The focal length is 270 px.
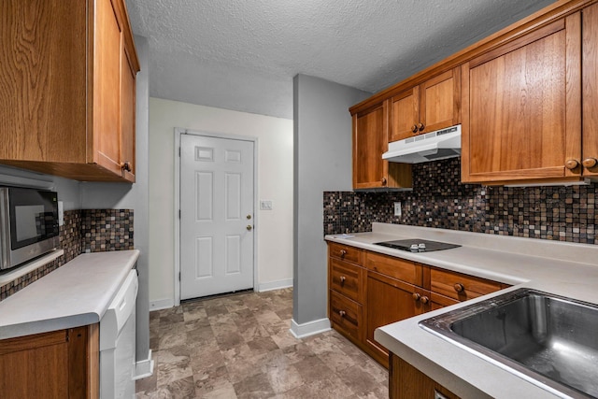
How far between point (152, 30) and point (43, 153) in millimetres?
1377

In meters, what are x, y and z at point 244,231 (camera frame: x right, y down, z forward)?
(-0.71, 0.41, 3.47)

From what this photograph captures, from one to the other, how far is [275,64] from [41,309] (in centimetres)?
216

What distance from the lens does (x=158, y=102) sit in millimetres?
3016

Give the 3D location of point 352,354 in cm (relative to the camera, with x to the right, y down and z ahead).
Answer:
(42, 122, 211)

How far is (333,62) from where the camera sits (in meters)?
2.24

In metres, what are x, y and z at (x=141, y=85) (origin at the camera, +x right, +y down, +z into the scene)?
(-1.12, -0.81, 1.91)

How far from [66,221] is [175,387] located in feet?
4.03

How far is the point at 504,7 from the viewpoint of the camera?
1.61 meters

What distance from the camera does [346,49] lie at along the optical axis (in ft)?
6.72

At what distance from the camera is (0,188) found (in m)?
0.96

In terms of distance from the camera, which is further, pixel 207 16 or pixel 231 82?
pixel 231 82

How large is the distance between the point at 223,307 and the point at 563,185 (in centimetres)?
306

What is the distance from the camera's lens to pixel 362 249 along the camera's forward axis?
211 cm

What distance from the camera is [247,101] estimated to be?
3.11 meters

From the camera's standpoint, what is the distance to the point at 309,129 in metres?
2.46

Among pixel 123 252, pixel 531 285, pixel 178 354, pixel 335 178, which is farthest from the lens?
pixel 335 178

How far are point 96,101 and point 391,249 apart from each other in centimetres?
178

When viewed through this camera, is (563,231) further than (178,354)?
No

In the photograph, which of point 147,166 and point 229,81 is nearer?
point 147,166

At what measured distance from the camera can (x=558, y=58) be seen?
1307 millimetres

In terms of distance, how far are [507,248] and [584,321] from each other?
1002 millimetres

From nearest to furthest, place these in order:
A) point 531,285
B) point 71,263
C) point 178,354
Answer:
point 531,285, point 71,263, point 178,354
